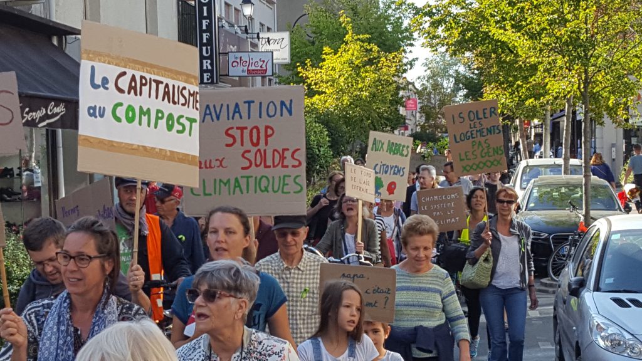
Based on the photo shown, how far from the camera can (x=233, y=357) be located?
3.82 m

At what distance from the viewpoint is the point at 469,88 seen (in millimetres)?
59625

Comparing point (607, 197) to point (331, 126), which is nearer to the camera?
point (607, 197)

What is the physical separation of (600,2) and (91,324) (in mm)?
15208

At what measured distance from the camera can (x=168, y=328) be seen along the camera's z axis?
6.74 metres

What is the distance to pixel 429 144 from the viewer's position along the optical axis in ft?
127

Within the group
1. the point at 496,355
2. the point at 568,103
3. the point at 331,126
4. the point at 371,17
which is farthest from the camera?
the point at 371,17

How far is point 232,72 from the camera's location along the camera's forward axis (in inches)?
972

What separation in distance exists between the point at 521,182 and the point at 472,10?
6244mm

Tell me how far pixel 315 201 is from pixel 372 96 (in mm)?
19734

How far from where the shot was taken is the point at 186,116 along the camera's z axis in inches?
225

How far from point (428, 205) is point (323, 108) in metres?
21.1

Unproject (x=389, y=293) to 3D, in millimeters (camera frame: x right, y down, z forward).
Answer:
(412, 678, 5648)

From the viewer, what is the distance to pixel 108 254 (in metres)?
4.25

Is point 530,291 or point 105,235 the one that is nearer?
point 105,235

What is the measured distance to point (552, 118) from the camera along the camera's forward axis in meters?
54.1

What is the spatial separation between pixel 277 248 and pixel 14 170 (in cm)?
773

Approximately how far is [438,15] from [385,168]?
17357mm

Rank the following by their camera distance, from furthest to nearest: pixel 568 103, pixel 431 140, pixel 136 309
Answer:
1. pixel 431 140
2. pixel 568 103
3. pixel 136 309

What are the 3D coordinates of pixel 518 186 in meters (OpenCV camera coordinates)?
(4.50, 0.14, 21.42)

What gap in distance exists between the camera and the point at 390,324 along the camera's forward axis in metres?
6.23

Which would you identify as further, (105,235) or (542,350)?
(542,350)

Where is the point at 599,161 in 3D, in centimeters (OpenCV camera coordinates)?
(618, -42, 2094)
